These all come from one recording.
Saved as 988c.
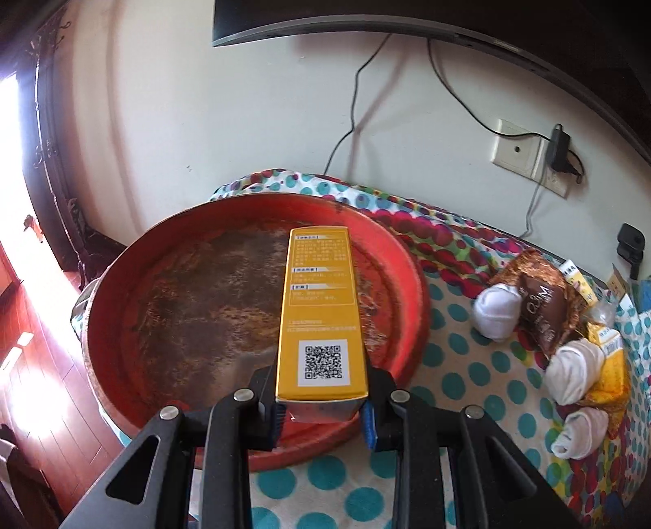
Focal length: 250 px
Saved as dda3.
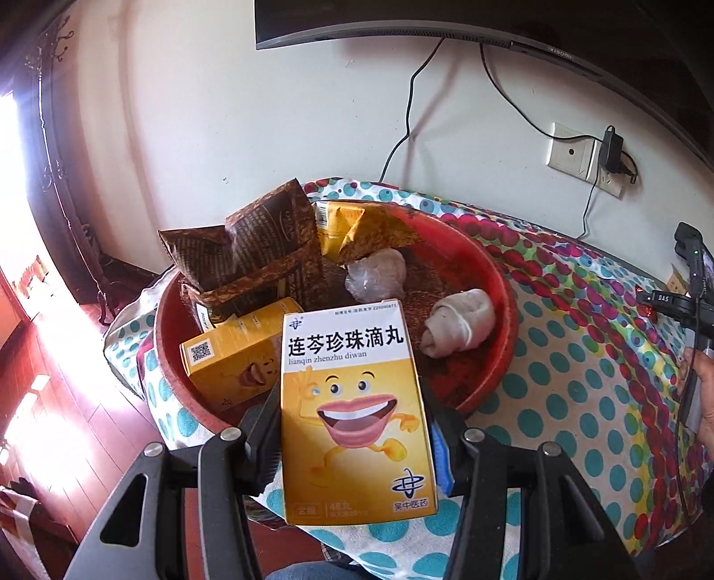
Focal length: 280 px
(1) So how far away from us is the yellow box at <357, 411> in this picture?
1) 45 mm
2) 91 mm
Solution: 2
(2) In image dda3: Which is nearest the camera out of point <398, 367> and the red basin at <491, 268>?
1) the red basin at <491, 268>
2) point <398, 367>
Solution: 2
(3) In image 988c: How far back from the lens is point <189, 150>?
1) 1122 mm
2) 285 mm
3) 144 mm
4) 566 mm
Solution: 4
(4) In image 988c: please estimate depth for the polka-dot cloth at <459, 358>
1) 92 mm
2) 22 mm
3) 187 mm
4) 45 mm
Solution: 3
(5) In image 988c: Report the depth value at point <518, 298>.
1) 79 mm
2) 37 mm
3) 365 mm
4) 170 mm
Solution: 4
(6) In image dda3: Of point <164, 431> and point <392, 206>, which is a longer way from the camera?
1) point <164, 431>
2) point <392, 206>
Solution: 2
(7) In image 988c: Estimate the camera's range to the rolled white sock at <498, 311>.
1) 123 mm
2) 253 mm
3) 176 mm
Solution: 3
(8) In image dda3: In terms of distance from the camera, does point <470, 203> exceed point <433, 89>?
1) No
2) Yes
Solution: 2
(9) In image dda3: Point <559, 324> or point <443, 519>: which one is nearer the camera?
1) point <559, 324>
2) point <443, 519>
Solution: 2
